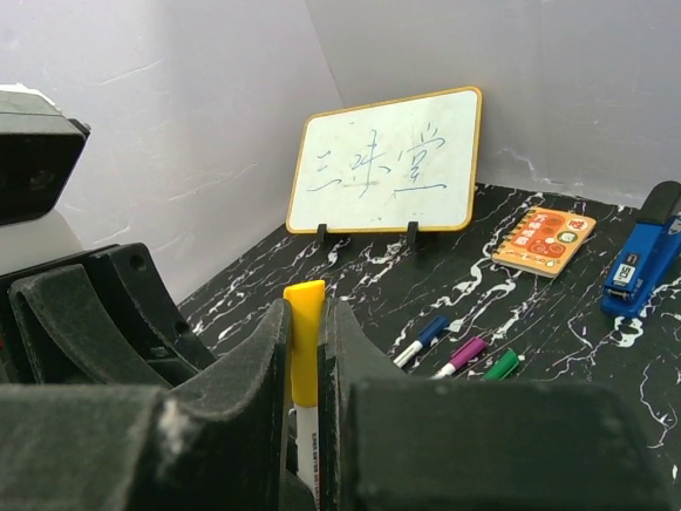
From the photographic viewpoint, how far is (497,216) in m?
0.622

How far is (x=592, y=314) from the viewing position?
446mm

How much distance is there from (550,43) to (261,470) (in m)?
0.599

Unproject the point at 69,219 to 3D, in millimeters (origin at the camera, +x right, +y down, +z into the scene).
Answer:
(-383, -51, 645)

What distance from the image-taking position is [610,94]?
0.514 metres

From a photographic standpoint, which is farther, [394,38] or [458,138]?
[394,38]

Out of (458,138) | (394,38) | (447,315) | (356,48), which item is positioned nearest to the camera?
(447,315)

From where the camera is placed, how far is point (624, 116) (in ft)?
1.694

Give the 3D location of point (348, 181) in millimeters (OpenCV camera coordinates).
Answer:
(13, -113, 701)

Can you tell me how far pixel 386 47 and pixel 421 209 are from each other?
28.1cm

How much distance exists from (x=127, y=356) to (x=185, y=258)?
63.3 cm

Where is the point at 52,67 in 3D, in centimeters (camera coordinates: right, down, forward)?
(-37.4, -24.4, 58.8)

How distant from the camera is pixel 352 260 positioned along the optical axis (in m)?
0.661

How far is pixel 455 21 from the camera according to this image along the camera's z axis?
23.80 inches

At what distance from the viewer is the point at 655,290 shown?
44.2 cm

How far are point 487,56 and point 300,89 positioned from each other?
33.9 cm

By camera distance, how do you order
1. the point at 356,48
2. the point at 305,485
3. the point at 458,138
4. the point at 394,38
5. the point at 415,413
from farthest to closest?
the point at 356,48 → the point at 394,38 → the point at 458,138 → the point at 305,485 → the point at 415,413

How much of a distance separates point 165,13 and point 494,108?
19.08 inches

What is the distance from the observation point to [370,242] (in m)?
0.682

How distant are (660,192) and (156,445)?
0.549 m

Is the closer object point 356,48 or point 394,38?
point 394,38

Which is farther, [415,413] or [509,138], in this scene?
[509,138]

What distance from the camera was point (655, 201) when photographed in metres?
0.457
